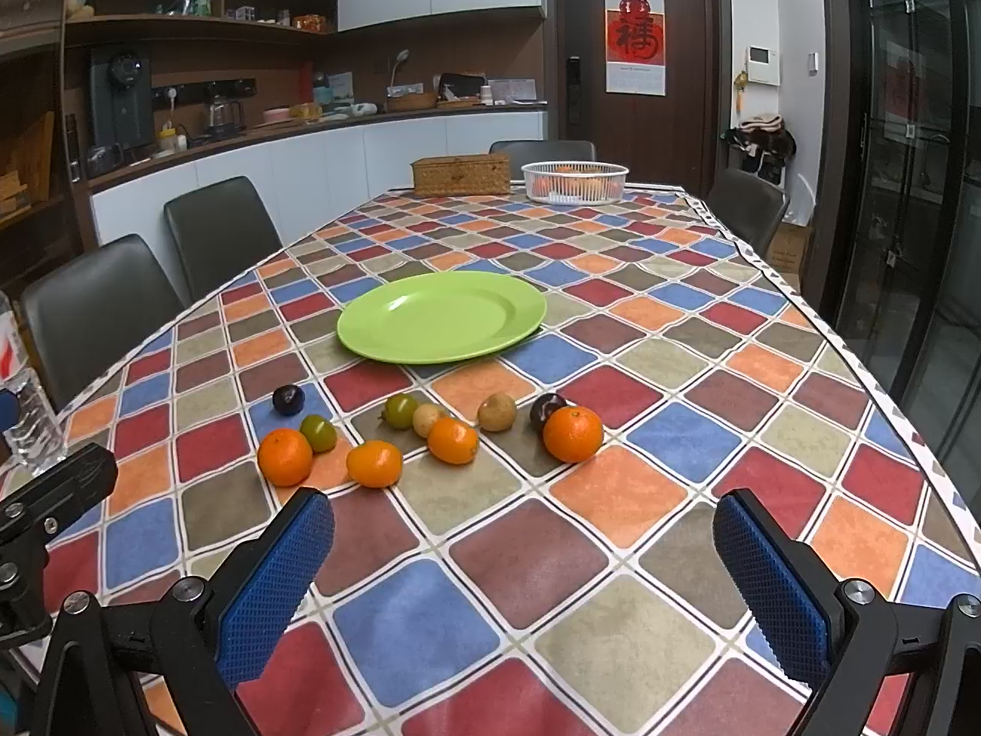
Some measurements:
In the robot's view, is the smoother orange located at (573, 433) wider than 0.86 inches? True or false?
True
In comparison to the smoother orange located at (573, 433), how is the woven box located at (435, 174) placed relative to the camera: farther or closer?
Farther
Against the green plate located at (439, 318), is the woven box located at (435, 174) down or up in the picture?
Up
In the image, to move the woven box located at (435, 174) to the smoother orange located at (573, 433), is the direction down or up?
Down
